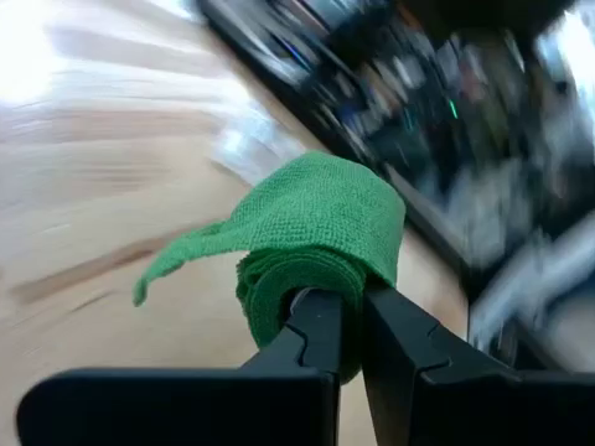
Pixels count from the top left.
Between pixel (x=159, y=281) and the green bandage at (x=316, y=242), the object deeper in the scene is pixel (x=159, y=281).
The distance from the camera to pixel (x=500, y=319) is 456 millimetres.
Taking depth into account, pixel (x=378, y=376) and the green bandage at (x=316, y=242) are 32 millimetres apart.
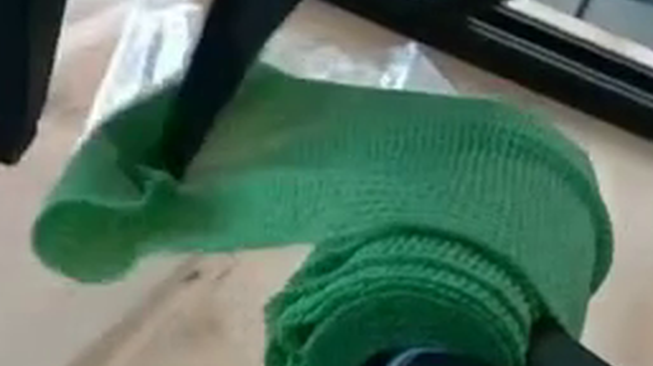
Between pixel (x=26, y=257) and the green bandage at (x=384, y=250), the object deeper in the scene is pixel (x=26, y=257).
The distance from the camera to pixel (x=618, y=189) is 423 millimetres.
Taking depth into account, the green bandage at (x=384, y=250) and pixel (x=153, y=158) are 79 millimetres apart.
